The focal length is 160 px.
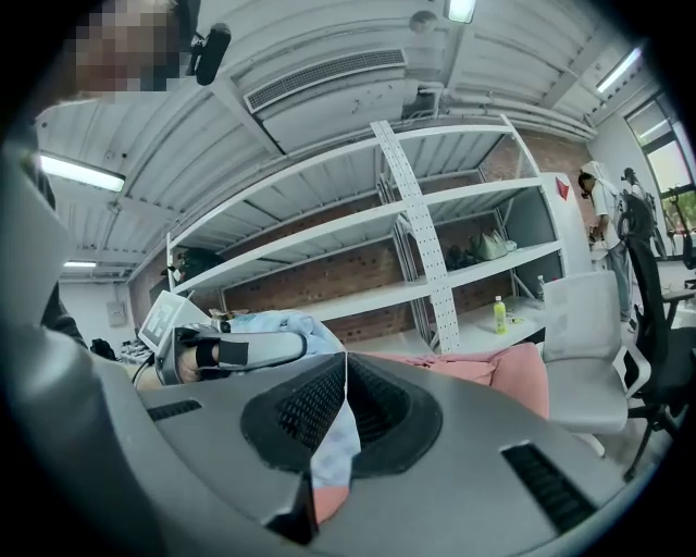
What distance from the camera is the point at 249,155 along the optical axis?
5.015 feet

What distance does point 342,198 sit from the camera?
138.7 cm

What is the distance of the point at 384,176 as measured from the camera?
49.49 inches

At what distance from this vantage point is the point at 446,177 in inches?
49.74

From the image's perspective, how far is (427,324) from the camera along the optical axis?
1.25m

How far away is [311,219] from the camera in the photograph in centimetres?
149.4

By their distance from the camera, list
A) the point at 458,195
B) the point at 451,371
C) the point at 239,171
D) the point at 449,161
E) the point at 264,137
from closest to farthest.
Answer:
1. the point at 451,371
2. the point at 458,195
3. the point at 449,161
4. the point at 264,137
5. the point at 239,171

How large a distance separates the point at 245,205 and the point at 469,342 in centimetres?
170.8

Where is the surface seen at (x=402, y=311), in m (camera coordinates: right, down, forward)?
(0.468, 0.308, 1.358)

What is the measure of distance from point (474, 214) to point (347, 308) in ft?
4.62

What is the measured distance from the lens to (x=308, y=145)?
1367mm

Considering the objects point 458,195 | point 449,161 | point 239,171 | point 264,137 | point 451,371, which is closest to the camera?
point 451,371

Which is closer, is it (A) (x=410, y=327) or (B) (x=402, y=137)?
(B) (x=402, y=137)

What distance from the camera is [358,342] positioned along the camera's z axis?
1419 millimetres

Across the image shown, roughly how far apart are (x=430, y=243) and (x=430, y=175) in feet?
3.18

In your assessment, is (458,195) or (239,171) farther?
(239,171)

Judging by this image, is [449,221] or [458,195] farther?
[449,221]

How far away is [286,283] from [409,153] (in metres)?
1.50

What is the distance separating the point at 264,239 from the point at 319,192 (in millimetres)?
793

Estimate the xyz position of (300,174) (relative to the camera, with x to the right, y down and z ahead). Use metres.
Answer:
(-0.297, -0.632, 0.913)

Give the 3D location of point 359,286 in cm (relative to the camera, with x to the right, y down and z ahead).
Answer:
(9.7, 9.5, 143.4)

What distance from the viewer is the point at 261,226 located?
146.7 cm

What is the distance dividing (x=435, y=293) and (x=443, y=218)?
83.5cm
